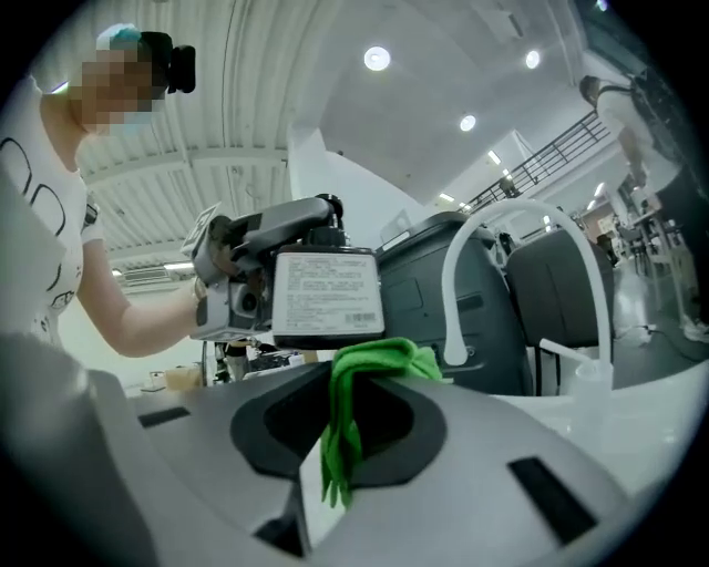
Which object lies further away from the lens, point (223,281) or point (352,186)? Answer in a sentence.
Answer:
Measured from the camera, the farther of point (223,281) and point (352,186) is point (352,186).
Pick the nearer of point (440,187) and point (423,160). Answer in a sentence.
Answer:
Of point (440,187) and point (423,160), nearest the camera position is point (423,160).
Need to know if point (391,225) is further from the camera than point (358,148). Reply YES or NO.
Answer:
NO
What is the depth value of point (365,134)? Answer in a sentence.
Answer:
The camera is separated from point (365,134) by 3.41m.
